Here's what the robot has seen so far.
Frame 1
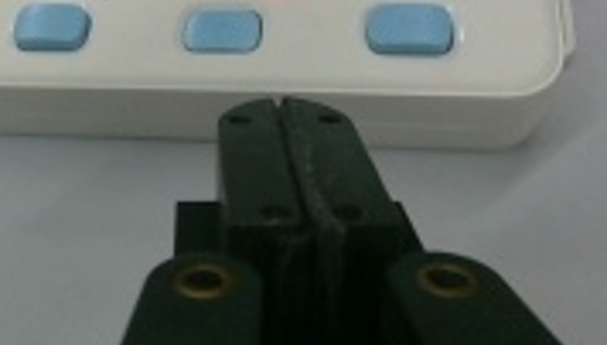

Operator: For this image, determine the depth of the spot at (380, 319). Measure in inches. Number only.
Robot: 3.0
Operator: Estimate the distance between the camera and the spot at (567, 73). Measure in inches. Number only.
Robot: 7.7
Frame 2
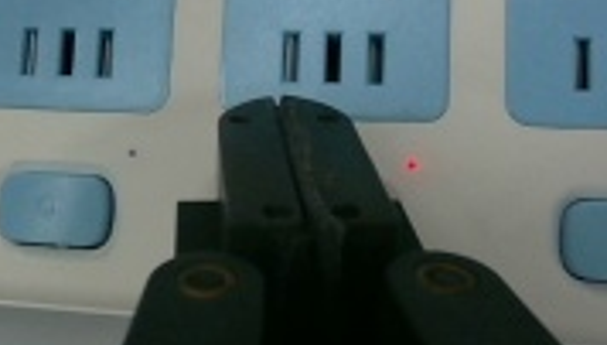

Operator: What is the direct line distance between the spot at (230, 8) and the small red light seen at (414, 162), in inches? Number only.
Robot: 1.4
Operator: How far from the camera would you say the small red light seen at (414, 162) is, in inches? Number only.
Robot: 4.4
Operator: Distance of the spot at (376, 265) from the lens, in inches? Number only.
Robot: 3.1
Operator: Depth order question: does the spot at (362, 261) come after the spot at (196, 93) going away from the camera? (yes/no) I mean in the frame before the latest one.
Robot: No
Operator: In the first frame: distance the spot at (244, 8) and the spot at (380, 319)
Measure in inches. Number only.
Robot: 4.3
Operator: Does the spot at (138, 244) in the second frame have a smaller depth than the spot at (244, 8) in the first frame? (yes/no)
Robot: Yes
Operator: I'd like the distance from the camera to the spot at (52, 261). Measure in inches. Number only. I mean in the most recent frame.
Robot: 4.5
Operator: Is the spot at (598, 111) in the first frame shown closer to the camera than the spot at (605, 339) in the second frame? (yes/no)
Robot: No
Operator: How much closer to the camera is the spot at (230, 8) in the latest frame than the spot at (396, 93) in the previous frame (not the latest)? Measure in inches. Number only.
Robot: 1.9
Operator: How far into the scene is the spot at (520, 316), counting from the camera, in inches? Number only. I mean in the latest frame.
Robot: 2.7
